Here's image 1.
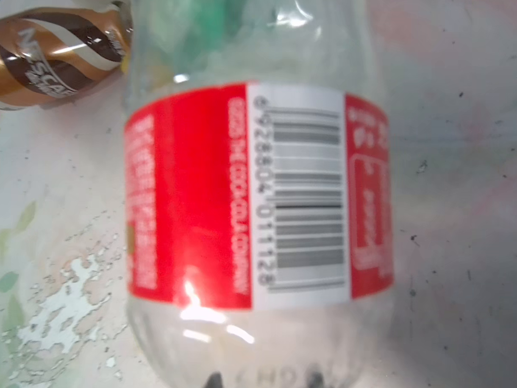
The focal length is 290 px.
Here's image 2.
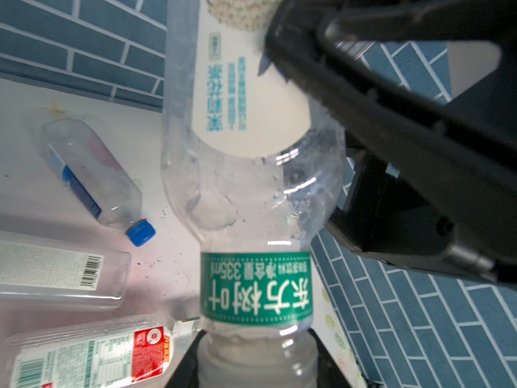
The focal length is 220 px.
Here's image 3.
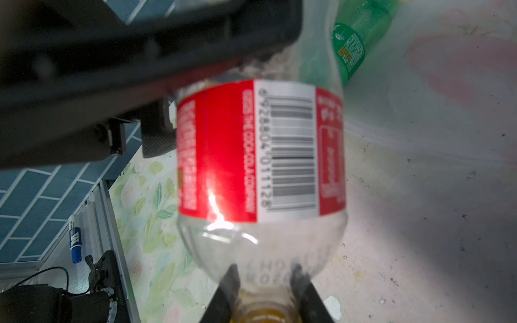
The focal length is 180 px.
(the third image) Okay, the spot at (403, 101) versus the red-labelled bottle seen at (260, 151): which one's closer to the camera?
The red-labelled bottle seen at (260, 151).
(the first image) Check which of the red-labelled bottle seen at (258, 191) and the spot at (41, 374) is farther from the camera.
The spot at (41, 374).
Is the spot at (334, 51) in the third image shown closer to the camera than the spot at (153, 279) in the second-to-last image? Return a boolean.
True
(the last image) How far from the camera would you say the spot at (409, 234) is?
6.8 in.
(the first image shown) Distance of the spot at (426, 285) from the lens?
5.5 in.
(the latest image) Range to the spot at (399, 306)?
6.3 in.
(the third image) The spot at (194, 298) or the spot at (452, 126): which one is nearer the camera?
The spot at (452, 126).
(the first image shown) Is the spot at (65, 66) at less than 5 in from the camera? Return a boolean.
False
